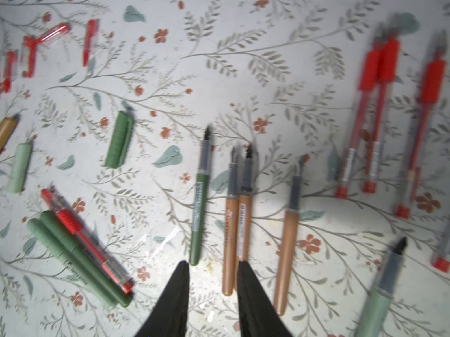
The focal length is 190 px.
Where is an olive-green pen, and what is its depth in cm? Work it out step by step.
Position in the image: (36, 227)
Endpoints: (29, 220), (113, 308)
Apparent size = sqrt((113 - 29)^2 + (308 - 220)^2) = 122 px
Real size: about 13.6 cm
Distance from the camera = focal length * real size / apparent size = 190 * 13.6 / 122 = 21.2 cm
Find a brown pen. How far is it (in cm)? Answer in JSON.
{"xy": [230, 235], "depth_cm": 16.8}
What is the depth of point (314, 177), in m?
0.164
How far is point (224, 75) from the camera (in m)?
0.188
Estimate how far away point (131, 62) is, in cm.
21.4
